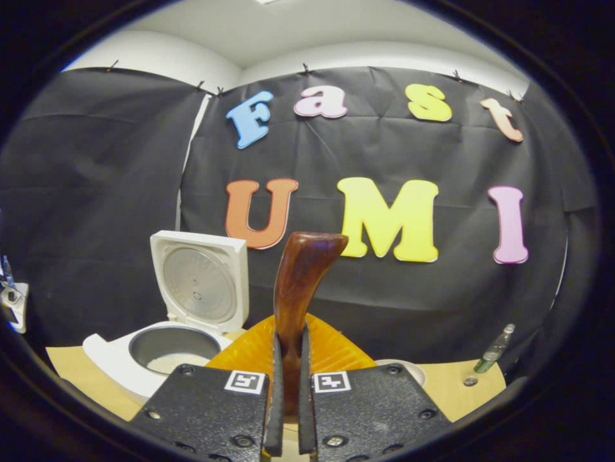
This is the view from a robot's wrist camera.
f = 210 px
Question: What's the 3D distance pixel <333, 317> to the wooden spoon @ <298, 282>?
Answer: About 64.1cm

Question: I'm checking: pixel <254, 84> further than 60cm from the camera?
Answer: Yes

Question: From pixel <232, 144>, how far is pixel <254, 84>?
Answer: About 47.8cm

